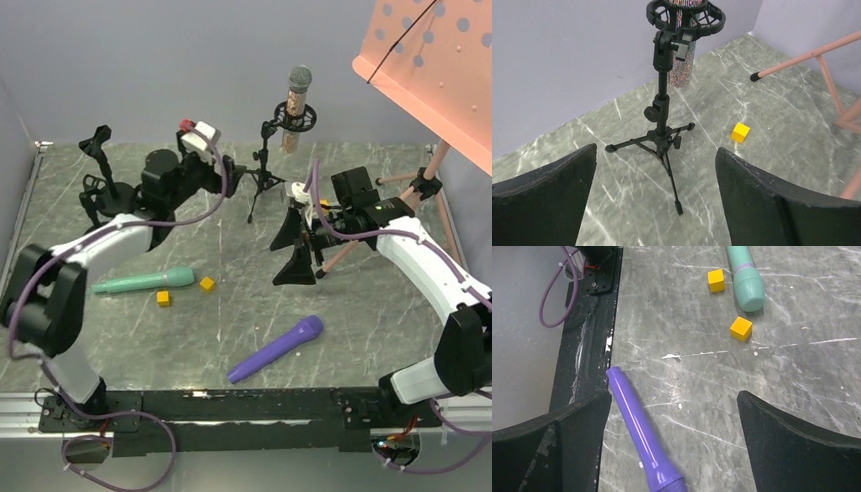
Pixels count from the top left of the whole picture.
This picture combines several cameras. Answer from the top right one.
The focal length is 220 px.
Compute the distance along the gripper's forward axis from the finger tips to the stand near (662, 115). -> About 0.113 m
